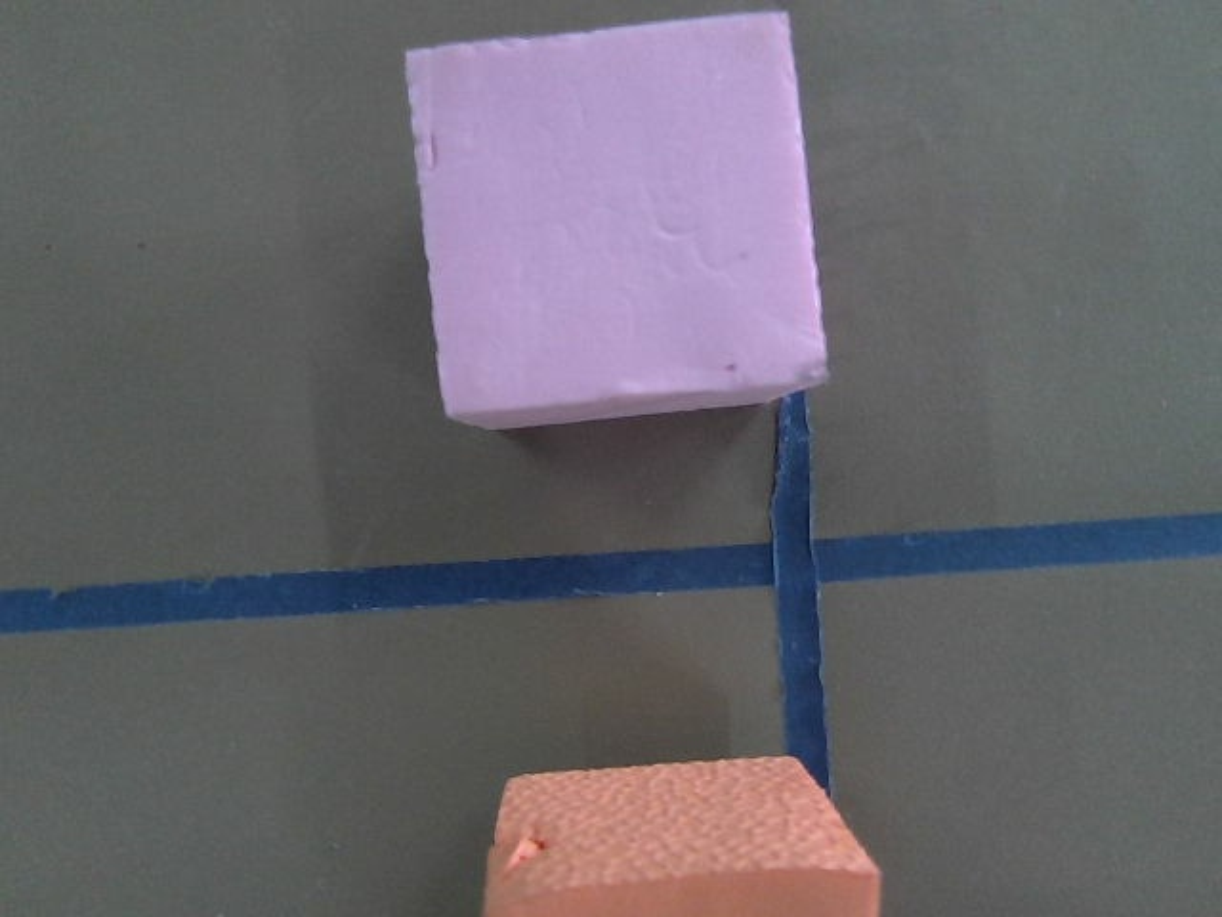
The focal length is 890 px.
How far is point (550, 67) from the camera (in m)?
0.143
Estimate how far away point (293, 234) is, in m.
0.202
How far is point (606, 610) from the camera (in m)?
0.202
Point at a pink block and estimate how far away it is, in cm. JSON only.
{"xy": [617, 199], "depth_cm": 14.3}
